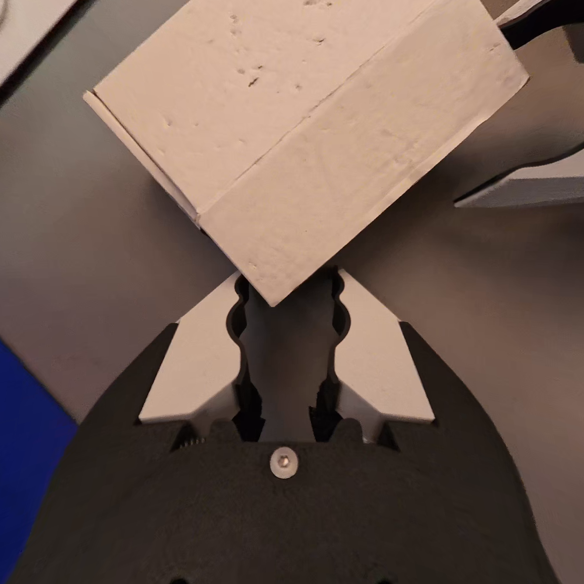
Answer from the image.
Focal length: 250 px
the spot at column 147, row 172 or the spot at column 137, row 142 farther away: the spot at column 147, row 172
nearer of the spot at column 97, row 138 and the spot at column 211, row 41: the spot at column 211, row 41
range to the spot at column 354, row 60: 10.6 centimetres
